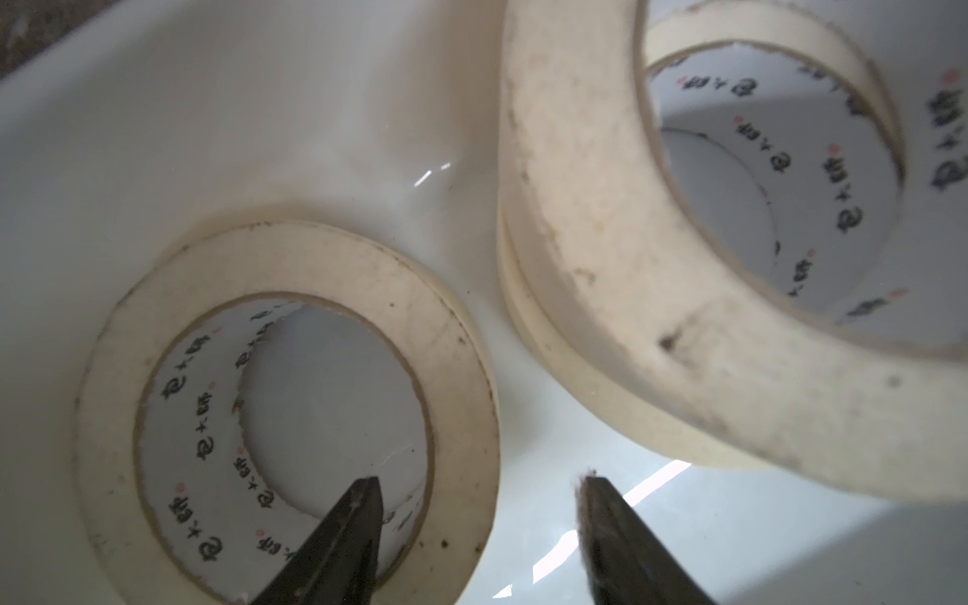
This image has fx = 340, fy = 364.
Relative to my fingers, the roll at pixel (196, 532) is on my left.
